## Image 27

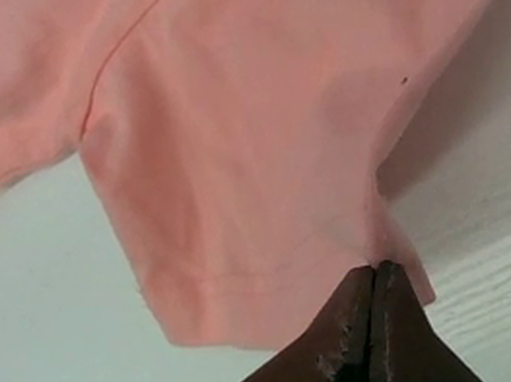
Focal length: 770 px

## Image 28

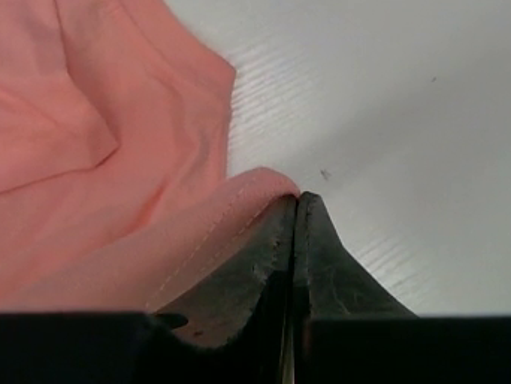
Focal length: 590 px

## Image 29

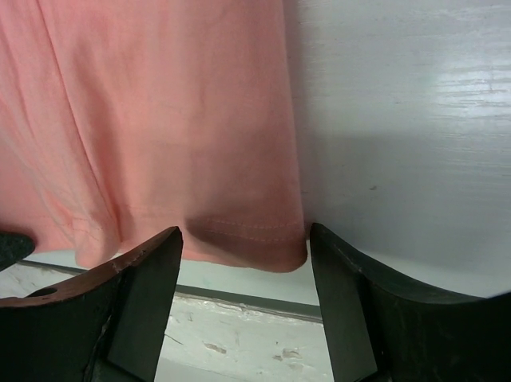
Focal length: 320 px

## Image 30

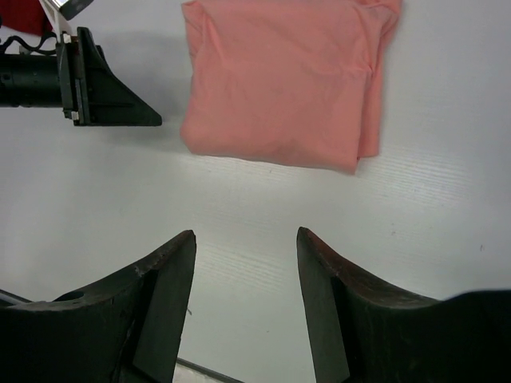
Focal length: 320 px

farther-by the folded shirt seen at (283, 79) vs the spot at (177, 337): 257 millimeters.
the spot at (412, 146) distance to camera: 359 millimeters.
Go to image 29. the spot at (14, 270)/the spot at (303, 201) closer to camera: The spot at (303, 201).
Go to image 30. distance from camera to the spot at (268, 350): 410 millimeters.
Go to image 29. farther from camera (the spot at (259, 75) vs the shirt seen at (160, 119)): The shirt seen at (160, 119).
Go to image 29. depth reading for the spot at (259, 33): 105 millimeters.
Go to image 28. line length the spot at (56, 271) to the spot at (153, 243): 47 millimeters.
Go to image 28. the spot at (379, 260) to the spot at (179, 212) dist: 111 millimeters.
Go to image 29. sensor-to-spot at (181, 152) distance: 138 millimeters.
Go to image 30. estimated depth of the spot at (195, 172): 440 millimeters.
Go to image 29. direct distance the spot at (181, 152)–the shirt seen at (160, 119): 17 millimeters.
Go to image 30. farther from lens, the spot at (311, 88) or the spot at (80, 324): The spot at (311, 88).
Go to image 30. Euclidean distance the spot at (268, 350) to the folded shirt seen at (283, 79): 343 millimeters.
